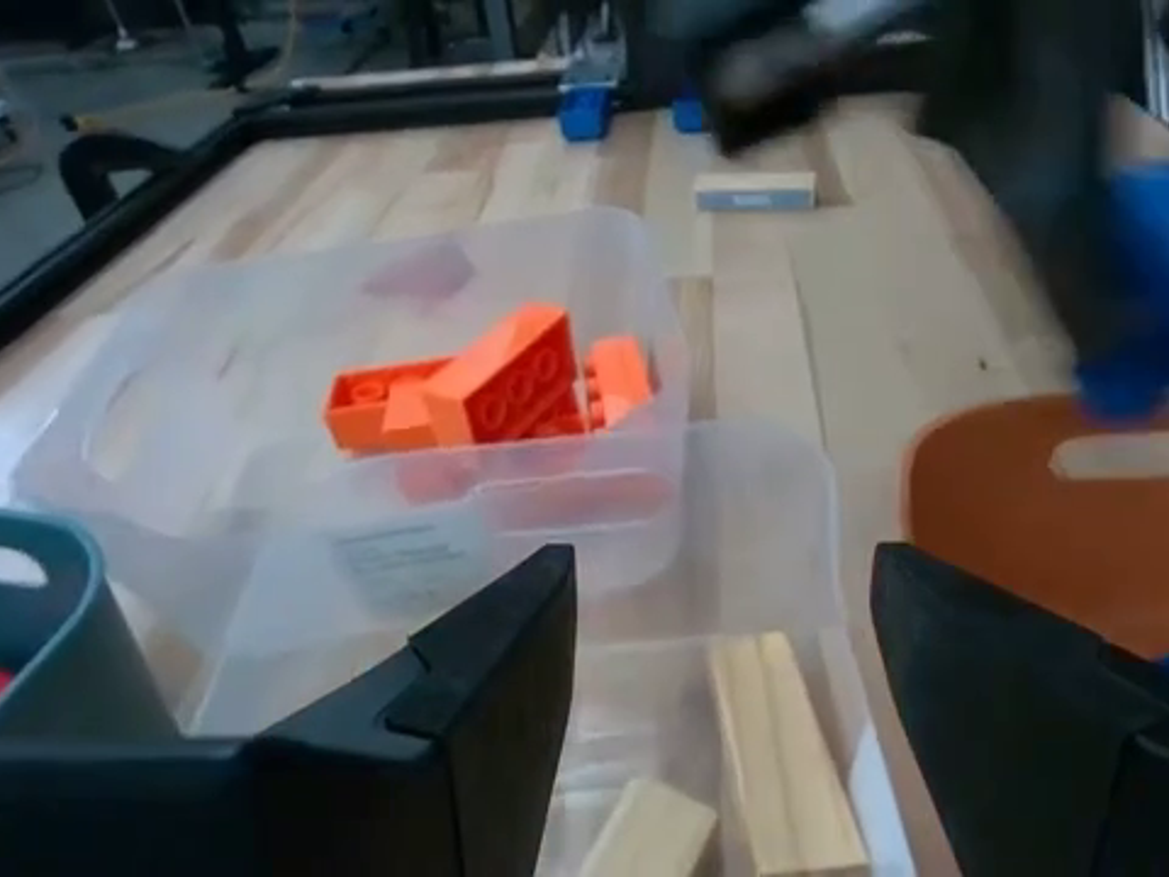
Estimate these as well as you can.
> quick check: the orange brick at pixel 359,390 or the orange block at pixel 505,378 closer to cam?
the orange block
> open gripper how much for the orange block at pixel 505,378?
4 centimetres
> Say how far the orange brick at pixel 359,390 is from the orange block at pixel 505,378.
9 centimetres
